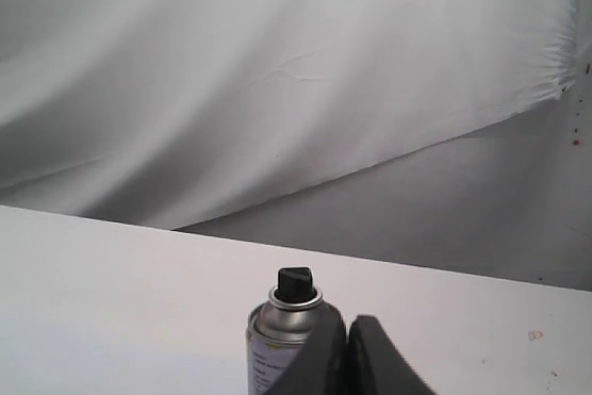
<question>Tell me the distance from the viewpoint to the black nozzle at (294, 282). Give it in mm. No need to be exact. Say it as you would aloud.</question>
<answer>three hundred ten millimetres</answer>
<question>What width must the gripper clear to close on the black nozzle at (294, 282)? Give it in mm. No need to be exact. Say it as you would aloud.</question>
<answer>twenty-one millimetres</answer>
